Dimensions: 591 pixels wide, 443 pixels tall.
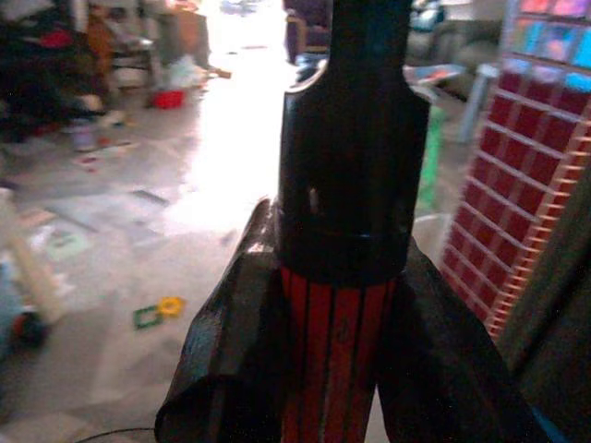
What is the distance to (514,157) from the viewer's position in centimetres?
54.4

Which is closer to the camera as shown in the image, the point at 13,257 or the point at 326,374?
the point at 326,374

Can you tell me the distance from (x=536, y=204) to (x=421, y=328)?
0.555 m

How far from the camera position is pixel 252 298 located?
63mm

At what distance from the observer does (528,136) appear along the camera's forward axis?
0.516 metres

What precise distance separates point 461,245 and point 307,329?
27.04 inches

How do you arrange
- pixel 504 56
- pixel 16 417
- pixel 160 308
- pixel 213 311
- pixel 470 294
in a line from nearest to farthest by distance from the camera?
pixel 213 311
pixel 504 56
pixel 470 294
pixel 16 417
pixel 160 308

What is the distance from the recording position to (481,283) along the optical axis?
653mm

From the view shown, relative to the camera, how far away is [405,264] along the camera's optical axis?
66 millimetres

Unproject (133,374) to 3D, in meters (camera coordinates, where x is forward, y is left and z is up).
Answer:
(0.924, 0.407, -0.377)

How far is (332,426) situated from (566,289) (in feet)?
2.238

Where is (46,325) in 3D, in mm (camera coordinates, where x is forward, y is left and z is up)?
(1011, 679, -281)

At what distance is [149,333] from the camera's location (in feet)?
3.355

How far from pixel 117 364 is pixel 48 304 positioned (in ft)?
0.876

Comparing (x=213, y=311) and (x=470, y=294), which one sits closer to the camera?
(x=213, y=311)

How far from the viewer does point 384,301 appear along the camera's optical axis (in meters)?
0.065

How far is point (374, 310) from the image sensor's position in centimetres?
6.4

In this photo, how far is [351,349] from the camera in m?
0.067

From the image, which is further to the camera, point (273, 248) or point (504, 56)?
point (504, 56)

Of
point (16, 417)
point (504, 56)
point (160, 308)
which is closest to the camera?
point (504, 56)

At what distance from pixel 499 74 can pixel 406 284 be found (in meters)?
0.594

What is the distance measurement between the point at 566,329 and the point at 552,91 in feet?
1.357

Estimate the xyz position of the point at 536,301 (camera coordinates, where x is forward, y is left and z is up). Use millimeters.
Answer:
(610, -383, -131)
